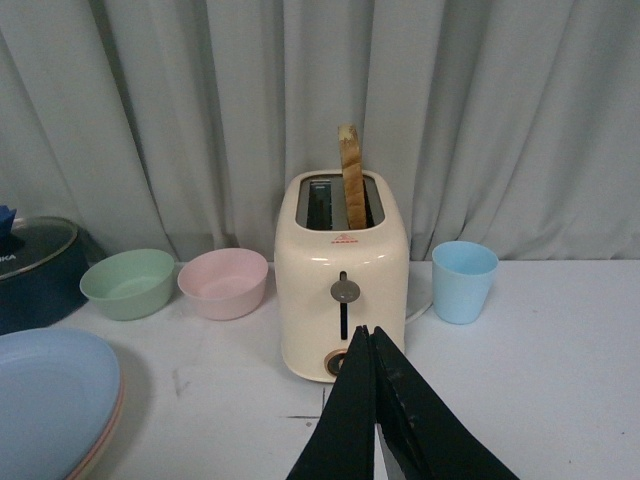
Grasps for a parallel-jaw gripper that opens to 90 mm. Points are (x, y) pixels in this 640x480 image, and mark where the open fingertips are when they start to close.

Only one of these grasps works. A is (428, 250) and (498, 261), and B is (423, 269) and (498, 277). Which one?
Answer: B

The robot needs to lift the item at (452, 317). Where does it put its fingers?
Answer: [[424, 268], [499, 283]]

